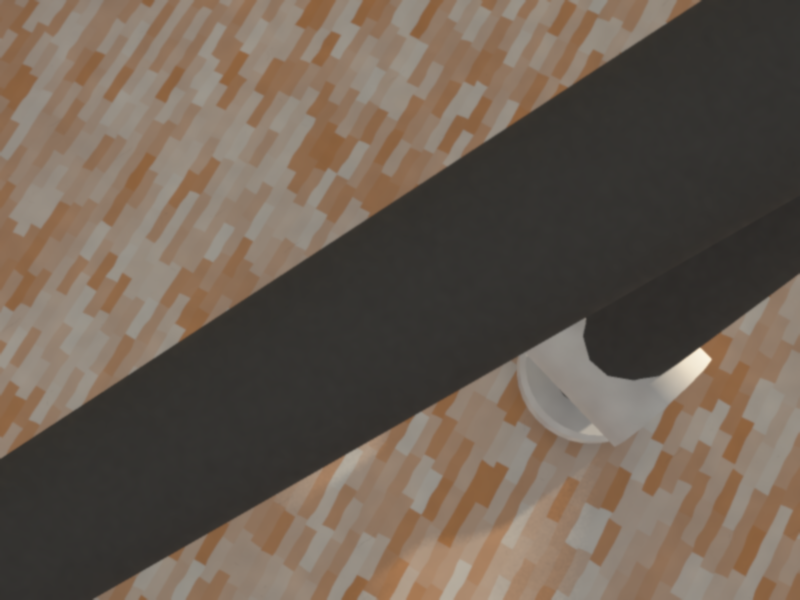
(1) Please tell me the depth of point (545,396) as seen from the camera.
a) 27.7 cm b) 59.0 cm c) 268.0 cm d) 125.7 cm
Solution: b
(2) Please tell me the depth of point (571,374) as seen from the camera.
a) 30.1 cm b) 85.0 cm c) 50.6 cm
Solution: c
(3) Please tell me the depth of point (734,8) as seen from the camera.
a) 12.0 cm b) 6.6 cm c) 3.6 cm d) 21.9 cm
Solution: d
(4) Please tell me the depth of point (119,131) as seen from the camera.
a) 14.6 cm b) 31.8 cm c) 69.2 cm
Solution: c
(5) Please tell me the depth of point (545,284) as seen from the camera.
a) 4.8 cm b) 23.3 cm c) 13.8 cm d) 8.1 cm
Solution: b
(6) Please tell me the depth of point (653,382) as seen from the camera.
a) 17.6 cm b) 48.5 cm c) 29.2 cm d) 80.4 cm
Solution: b
